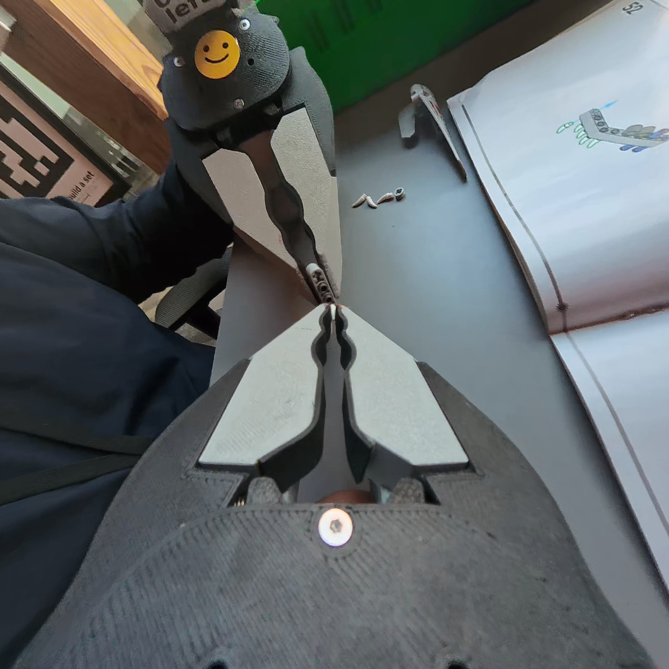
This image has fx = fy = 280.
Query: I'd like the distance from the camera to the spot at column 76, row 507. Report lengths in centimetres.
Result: approximately 21.9 cm
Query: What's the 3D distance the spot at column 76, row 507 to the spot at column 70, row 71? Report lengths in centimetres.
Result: approximately 92.8 cm
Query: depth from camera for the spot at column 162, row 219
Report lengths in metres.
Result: approximately 0.330 m
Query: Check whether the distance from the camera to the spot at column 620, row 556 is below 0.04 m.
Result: no
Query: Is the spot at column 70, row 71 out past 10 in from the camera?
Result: yes
